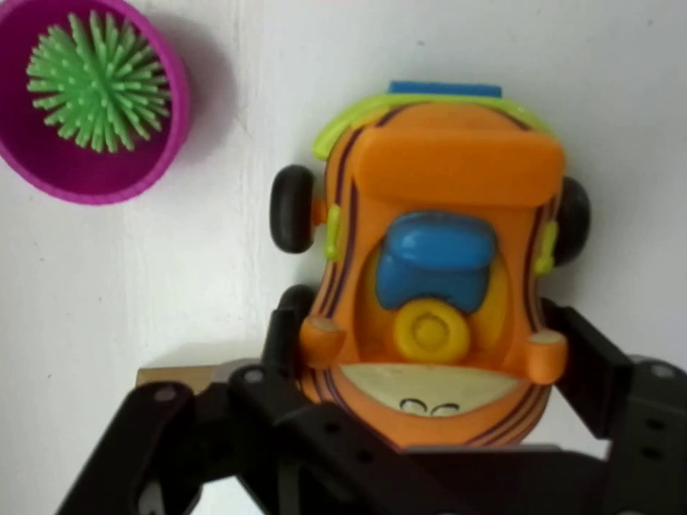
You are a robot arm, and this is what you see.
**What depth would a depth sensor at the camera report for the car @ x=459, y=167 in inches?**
Maybe 4.8 inches.

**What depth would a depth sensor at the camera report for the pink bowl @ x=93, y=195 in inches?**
Maybe 6.0 inches.

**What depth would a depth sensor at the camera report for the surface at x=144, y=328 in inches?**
Maybe 8.1 inches.

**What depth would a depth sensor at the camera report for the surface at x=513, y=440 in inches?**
Maybe 5.7 inches.

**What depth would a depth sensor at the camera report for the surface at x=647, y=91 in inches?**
Maybe 6.7 inches.

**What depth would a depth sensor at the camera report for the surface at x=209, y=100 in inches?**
Maybe 6.9 inches.

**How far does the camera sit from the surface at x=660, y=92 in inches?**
Roughly 6.7 inches.

